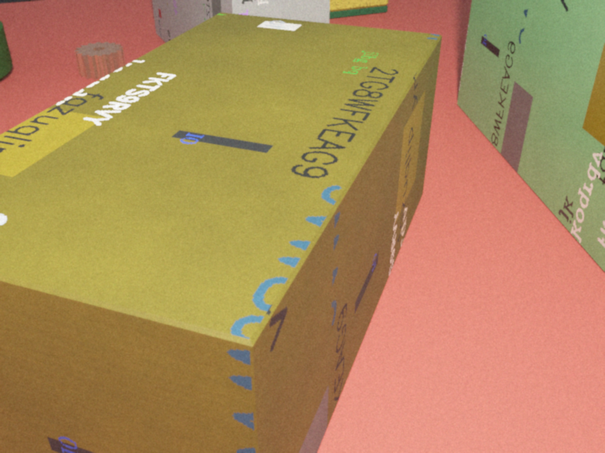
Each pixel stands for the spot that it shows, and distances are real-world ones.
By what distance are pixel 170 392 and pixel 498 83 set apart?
0.886ft

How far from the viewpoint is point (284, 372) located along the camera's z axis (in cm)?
13.2

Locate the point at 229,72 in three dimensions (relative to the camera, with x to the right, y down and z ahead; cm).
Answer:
(-2.6, -5.4, 22.4)

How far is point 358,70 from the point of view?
225 millimetres

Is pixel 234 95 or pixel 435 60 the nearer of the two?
pixel 234 95

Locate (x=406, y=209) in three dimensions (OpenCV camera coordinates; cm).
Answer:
(4.2, -0.7, 26.0)

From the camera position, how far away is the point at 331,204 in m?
0.148

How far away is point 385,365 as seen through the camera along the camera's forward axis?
0.210m

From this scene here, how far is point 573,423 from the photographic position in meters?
0.190

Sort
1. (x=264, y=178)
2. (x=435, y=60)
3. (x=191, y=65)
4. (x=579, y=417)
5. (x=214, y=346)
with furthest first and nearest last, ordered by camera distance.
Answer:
1. (x=435, y=60)
2. (x=191, y=65)
3. (x=579, y=417)
4. (x=264, y=178)
5. (x=214, y=346)

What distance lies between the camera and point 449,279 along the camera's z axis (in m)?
0.249

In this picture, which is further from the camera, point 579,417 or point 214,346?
point 579,417

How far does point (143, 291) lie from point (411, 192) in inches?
6.51

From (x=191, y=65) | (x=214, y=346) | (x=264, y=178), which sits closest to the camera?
(x=214, y=346)

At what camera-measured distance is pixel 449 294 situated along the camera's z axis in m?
0.241

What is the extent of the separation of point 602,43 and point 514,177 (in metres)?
0.089

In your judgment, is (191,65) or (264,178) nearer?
(264,178)

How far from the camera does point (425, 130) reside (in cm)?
27.0

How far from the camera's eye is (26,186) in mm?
155

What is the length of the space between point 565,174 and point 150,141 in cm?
18.5

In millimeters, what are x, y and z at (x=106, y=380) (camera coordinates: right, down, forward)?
(-40, 31, 130)

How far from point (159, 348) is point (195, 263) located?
1.9 cm

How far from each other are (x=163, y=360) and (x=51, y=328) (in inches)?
1.00
